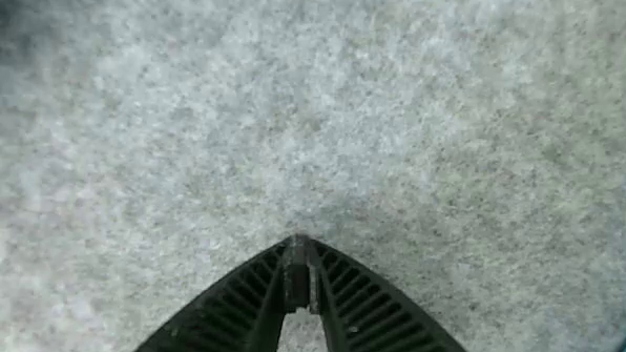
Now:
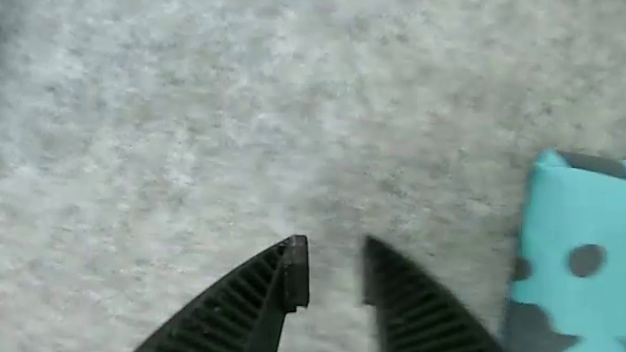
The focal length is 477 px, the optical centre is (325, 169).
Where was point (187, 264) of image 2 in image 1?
[304, 204]
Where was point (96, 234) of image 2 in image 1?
[206, 151]
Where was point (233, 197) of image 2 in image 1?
[377, 133]
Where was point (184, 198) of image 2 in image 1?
[320, 124]
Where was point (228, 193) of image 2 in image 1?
[372, 128]
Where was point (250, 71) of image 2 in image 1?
out of view
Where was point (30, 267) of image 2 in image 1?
[118, 178]
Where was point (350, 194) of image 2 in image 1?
[511, 153]
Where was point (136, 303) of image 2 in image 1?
[234, 240]
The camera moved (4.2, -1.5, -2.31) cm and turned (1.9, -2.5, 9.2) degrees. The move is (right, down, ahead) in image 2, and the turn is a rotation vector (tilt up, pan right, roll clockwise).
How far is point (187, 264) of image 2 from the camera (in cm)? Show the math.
Match in image 1: (304, 204)
Lens distortion: small
Corrected for the turn = (304, 204) rotated by (-1.9, 2.5, -9.2) degrees = (332, 221)
Shift in x = 332 - 187 = 145 px
Pixels from centre = 332 - 325 = 7 px
Depth = (focal length * move right - pixels from centre * move ahead) / shift = (477 * 4.2 - 7 * (-2.31)) / 145 = (2003.4 - (-16.17)) / 145 = 2019.57 / 145 = 13.9 cm
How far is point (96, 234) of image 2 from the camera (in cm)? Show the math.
Match in image 1: (206, 151)
Lens distortion: small
Corrected for the turn = (206, 151) rotated by (-1.9, 2.5, -9.2) degrees = (228, 184)
Shift in x = 228 - 96 = 132 px
Pixels from centre = 228 - 325 = -97 px
Depth = (focal length * move right - pixels from centre * move ahead) / shift = (477 * 4.2 - (-97) * (-2.31)) / 132 = (2003.4 - 224.07) / 132 = 1779.33 / 132 = 13.5 cm
